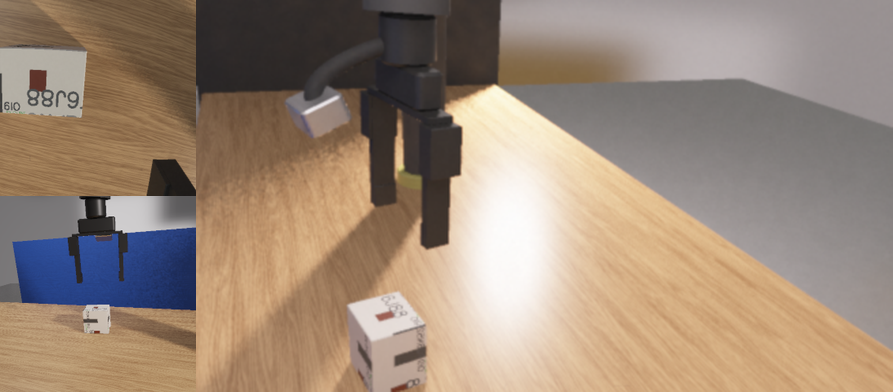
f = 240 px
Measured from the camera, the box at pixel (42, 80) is 17.4 cm away.
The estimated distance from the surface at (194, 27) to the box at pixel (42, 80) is 16.7 cm.
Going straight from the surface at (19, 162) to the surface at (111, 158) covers 10.6 cm.
